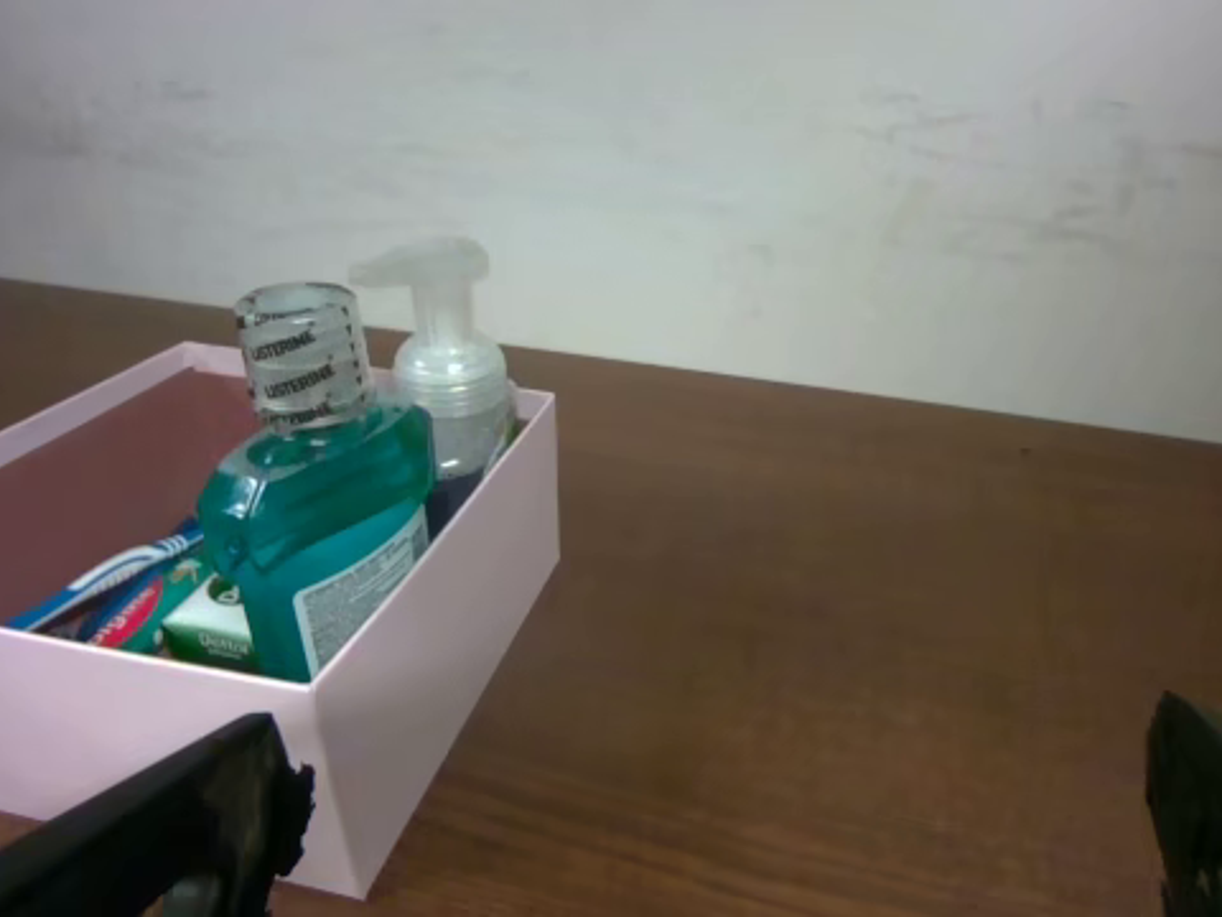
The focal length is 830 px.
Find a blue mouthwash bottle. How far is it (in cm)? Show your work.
Location: (311, 510)
Endpoints: (221, 464), (423, 505)
Span in the image = sqrt((423 - 221)**2 + (505 - 464)**2) = 206 px
True span ~ 6.1 cm
Distance from the camera = focal length * true span / span in the image = 830 * 6.1 / 206 = 24.6 cm
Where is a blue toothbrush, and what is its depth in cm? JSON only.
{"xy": [136, 559], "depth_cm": 36.1}
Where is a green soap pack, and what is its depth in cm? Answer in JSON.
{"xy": [202, 627], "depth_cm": 32.6}
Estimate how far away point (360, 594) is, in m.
0.25
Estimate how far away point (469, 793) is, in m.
0.29
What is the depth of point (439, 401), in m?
0.31
